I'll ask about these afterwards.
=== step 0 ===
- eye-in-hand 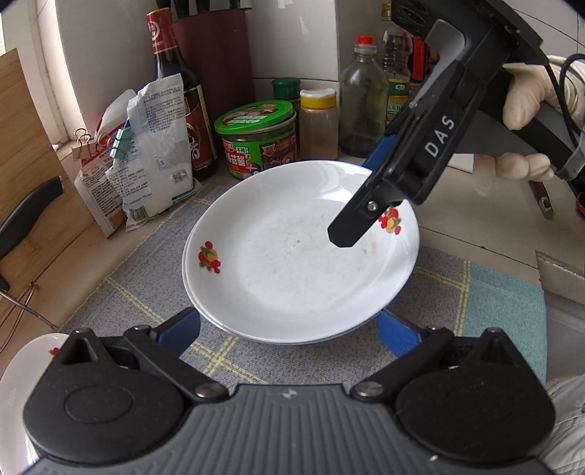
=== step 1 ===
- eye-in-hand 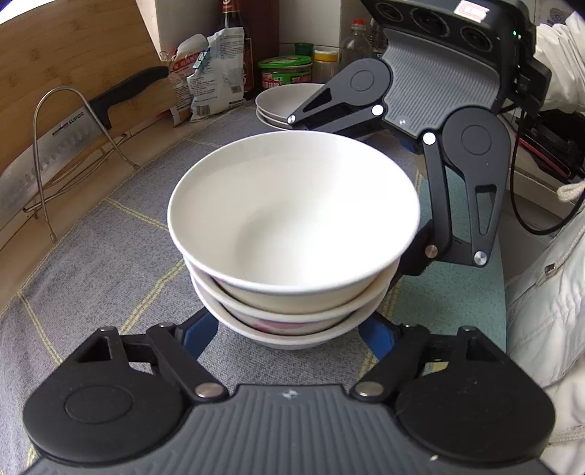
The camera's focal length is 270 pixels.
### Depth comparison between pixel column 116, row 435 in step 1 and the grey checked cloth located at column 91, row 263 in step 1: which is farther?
grey checked cloth located at column 91, row 263 in step 1

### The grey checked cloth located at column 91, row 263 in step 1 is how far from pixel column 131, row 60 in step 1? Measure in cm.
28.2

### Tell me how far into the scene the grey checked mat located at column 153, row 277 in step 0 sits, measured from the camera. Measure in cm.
24.0

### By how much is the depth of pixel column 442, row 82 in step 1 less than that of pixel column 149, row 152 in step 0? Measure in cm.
14.6

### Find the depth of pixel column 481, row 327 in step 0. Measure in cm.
17.4

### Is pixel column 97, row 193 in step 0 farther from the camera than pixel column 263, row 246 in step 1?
yep

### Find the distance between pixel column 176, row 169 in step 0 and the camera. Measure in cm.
29.1

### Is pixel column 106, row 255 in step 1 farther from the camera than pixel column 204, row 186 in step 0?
nope

